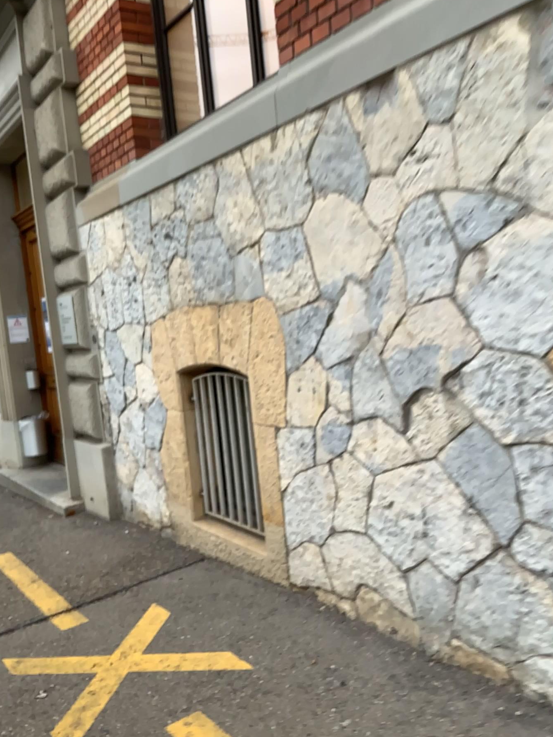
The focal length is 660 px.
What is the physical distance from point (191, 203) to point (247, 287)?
729 millimetres

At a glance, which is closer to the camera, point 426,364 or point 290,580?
point 426,364

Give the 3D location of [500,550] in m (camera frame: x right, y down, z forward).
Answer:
(0.78, 0.64, 2.33)

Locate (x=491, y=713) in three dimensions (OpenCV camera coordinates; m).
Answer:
(0.72, 1.16, 2.24)

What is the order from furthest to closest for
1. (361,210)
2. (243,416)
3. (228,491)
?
(228,491)
(243,416)
(361,210)

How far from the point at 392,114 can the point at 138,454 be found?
3.22m

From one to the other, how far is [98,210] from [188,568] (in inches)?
102

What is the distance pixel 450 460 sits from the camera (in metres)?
2.46

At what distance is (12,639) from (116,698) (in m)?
0.98

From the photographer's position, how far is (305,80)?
112 inches

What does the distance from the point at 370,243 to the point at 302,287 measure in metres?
0.52

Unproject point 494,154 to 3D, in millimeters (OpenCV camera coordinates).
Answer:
(701, -689, 2125)

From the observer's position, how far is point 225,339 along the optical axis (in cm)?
372

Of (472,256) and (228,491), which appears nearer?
(472,256)

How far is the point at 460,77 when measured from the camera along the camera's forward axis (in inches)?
86.5

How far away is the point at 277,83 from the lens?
304cm

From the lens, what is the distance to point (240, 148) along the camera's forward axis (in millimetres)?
3334

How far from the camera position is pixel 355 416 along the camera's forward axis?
113 inches

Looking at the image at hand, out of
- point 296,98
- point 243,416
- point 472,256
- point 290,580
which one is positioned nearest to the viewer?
point 472,256

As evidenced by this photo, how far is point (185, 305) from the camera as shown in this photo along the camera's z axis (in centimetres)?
409

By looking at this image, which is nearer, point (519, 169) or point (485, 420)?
point (519, 169)

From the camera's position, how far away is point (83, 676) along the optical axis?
9.35 ft

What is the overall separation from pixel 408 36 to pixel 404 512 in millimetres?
1805
